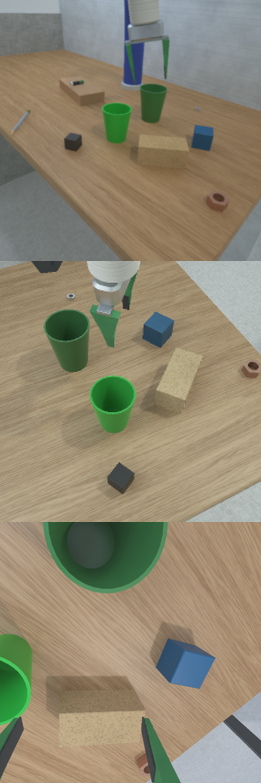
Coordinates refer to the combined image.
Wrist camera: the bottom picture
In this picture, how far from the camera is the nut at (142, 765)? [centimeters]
35 cm
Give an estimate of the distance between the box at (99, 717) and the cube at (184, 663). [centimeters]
12 cm
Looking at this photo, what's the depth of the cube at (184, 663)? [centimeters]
26 cm
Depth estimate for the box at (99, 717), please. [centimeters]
25 cm
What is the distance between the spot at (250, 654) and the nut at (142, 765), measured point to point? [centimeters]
24 cm
